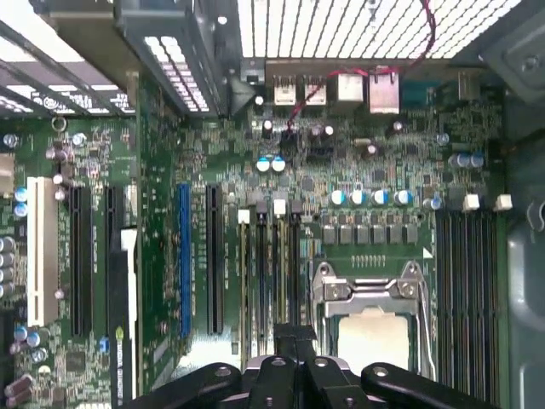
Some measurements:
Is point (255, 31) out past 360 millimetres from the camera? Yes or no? no
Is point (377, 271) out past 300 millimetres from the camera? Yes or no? no
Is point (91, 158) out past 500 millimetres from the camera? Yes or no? no
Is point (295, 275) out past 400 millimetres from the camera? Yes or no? no
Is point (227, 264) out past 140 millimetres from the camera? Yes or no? yes
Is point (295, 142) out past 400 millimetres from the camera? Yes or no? no
